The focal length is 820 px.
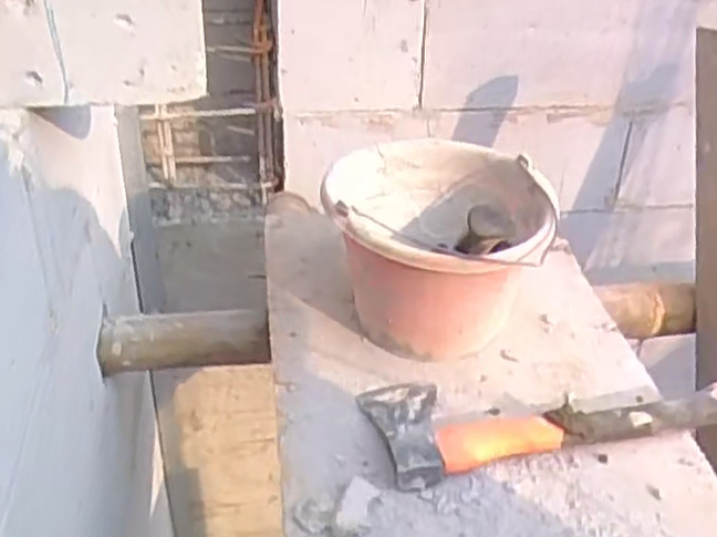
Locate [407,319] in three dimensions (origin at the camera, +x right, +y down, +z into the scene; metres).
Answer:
(0.048, 0.050, 0.809)

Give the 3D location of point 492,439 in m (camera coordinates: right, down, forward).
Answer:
(0.121, 0.153, 0.742)

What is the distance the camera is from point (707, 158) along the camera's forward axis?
100.3cm

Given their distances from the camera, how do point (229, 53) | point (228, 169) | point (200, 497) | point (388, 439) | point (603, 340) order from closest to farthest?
point (388, 439), point (603, 340), point (229, 53), point (228, 169), point (200, 497)

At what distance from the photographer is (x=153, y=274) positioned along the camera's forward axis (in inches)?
57.51

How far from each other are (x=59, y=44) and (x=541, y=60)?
0.830 m

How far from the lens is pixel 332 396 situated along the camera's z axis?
81.3 cm

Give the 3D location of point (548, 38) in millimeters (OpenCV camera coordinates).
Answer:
(300, -364, 1293)

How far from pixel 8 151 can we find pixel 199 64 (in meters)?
0.184

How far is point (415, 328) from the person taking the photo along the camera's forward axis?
81.5 centimetres

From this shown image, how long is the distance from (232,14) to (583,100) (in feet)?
2.001

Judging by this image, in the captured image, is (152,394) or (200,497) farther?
(200,497)

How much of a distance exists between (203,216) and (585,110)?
0.702 metres

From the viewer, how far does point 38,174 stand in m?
0.766

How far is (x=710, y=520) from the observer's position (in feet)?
2.216

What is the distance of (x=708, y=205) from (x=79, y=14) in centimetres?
76.7

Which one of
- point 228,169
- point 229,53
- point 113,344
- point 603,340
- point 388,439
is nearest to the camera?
point 388,439

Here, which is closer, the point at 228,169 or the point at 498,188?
the point at 498,188

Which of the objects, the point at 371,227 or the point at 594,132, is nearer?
the point at 371,227

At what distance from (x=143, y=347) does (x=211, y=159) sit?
0.624m

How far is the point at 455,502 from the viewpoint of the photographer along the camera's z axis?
0.696m

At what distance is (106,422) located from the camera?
40.65 inches

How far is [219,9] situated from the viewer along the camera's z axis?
4.592ft
